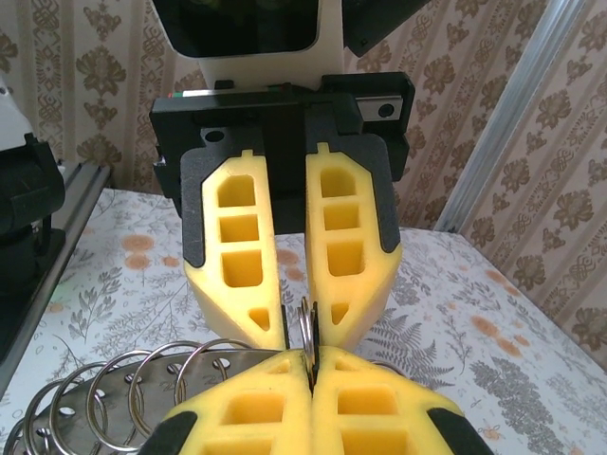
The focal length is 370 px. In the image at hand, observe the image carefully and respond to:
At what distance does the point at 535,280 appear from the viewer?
0.677m

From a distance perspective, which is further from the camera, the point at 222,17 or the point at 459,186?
the point at 459,186

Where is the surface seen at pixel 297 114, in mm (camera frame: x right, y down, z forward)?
(-3, -39, 128)

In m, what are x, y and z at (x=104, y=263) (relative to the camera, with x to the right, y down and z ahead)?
(-0.237, 0.042, 0.433)

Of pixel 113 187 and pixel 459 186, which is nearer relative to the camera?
pixel 113 187

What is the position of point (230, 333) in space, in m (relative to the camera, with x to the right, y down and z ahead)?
(-0.021, 0.030, 0.104)

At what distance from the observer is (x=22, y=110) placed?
0.563 m

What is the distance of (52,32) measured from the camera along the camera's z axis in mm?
522

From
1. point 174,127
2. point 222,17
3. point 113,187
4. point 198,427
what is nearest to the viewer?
point 198,427

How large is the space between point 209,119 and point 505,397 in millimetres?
459

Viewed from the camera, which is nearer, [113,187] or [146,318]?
[146,318]

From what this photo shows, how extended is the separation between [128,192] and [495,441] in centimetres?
58.4

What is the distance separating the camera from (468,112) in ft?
2.464

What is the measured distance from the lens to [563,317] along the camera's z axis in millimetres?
621

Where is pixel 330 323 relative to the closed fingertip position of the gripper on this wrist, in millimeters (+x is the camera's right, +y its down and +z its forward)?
(5, -10, 5)

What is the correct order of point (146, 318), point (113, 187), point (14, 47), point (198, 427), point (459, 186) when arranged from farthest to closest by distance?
1. point (459, 186)
2. point (113, 187)
3. point (14, 47)
4. point (146, 318)
5. point (198, 427)

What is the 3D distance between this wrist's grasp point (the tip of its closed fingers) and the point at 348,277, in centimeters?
2.7

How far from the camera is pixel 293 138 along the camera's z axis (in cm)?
13.7

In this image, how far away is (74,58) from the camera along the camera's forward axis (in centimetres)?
54.3

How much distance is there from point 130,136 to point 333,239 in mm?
617

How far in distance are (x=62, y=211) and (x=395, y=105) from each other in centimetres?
50.2

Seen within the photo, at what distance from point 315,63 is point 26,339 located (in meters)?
0.352

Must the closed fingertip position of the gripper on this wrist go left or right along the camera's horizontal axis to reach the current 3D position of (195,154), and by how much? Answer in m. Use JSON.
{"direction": "left", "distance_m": 0.037}

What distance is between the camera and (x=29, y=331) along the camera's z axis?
330mm

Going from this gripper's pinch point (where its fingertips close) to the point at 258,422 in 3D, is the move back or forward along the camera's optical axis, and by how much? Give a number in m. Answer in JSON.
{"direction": "back", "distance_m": 0.020}

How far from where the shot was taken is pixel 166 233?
518mm

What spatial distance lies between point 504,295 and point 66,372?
0.627 metres
